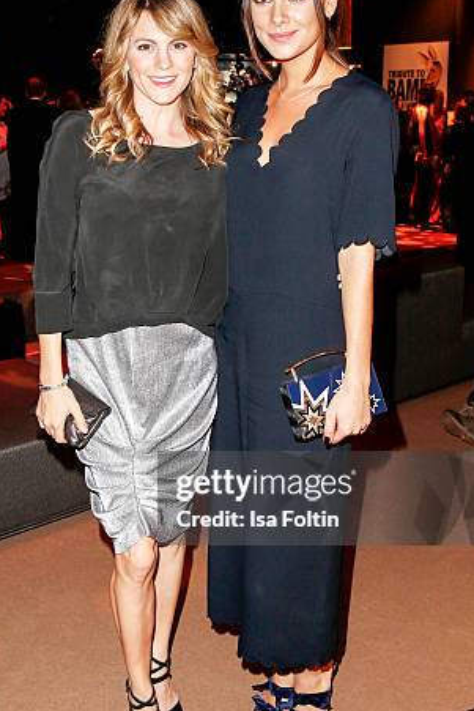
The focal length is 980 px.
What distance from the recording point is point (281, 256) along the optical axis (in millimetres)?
2013

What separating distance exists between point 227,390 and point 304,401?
0.26m

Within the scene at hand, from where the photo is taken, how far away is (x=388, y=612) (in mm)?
3010

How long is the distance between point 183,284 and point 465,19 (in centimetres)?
1265

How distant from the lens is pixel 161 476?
2.12 meters

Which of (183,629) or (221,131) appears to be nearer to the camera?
(221,131)

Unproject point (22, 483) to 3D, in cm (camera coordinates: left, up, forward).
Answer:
(73, -44, 336)

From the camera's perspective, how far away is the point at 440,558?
133 inches

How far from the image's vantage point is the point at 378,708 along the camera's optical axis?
2499 millimetres

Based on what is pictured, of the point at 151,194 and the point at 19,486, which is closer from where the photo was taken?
the point at 151,194

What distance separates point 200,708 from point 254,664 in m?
0.29

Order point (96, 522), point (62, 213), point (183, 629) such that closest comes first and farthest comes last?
point (62, 213) → point (183, 629) → point (96, 522)

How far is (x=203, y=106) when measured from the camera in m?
2.06

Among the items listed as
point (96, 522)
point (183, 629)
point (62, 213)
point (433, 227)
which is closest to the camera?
point (62, 213)

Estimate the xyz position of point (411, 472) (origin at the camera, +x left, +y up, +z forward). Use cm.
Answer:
(-74, -49, 418)

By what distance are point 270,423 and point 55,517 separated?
1.68m

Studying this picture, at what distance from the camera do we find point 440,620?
117 inches

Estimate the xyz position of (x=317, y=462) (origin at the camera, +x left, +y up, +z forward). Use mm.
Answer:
(-174, -232, 2142)

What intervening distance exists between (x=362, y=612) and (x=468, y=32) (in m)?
12.1

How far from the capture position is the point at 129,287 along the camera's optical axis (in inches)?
78.7

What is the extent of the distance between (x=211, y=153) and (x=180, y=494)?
737 millimetres

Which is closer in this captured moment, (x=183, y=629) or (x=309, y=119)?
(x=309, y=119)

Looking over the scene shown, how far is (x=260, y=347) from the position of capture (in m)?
2.09
